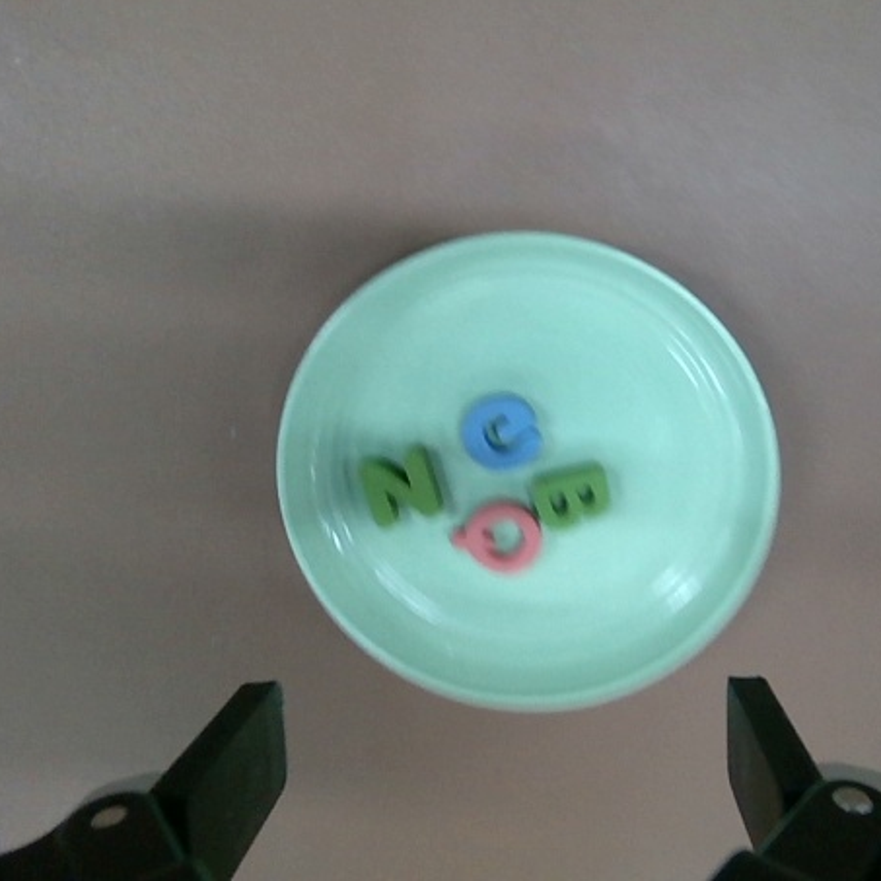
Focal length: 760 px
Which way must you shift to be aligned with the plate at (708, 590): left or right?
right
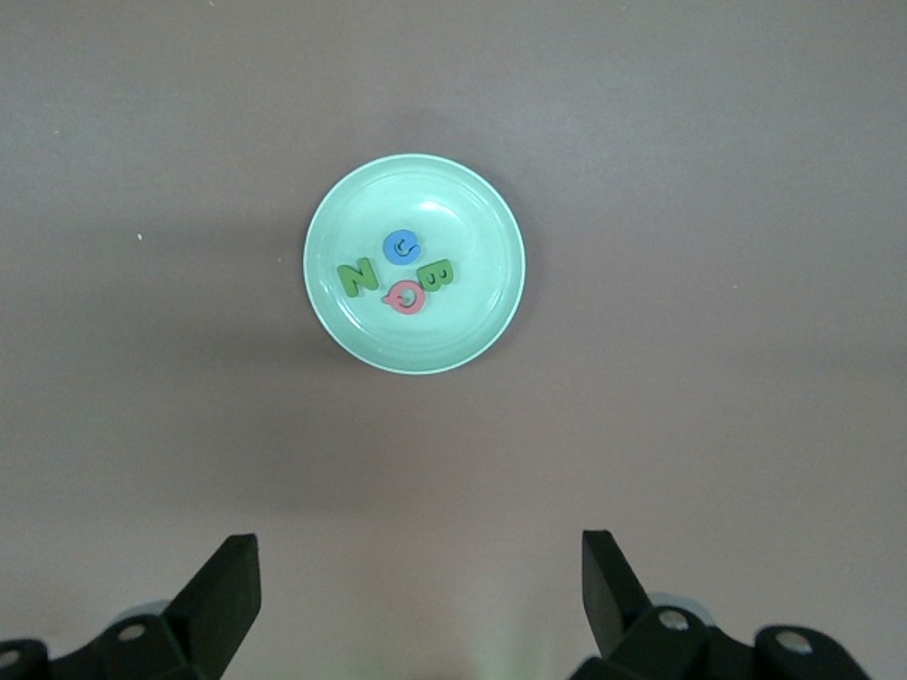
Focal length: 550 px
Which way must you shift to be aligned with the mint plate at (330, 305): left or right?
left
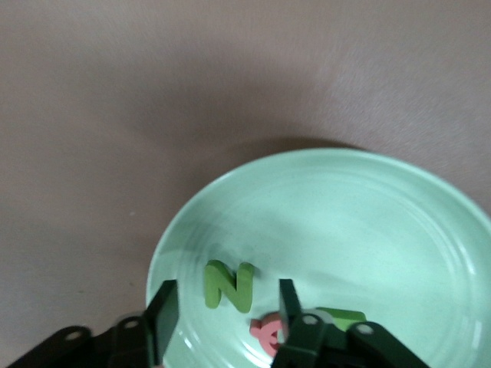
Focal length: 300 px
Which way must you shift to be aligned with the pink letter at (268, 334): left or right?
right
